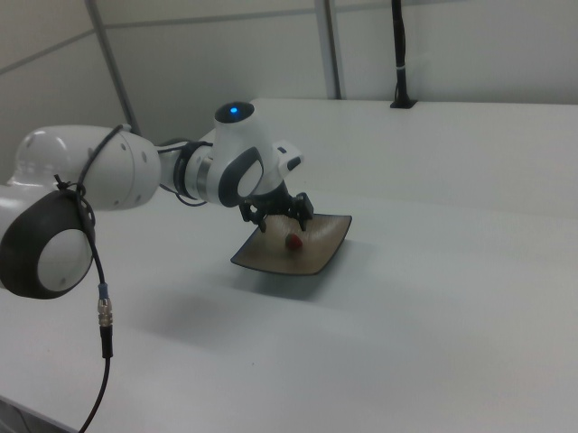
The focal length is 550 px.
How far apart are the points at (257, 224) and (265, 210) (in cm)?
6.8
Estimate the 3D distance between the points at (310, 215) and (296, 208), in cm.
3.4
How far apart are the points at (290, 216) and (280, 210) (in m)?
0.027
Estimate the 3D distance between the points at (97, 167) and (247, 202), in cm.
50.1
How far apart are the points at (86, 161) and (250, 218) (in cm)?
55.7
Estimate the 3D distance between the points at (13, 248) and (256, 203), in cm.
57.9
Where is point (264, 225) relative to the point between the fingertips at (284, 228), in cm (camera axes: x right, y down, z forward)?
-4.3, -0.8, 0.5
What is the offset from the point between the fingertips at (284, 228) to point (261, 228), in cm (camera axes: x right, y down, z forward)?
-4.9, 0.0, -0.7
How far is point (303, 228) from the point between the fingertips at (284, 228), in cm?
5.1
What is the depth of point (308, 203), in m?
1.120
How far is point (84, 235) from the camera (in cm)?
58.9
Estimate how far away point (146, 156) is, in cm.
71.7
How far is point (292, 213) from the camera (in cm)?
112.4
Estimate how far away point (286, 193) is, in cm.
109.0
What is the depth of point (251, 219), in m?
1.172
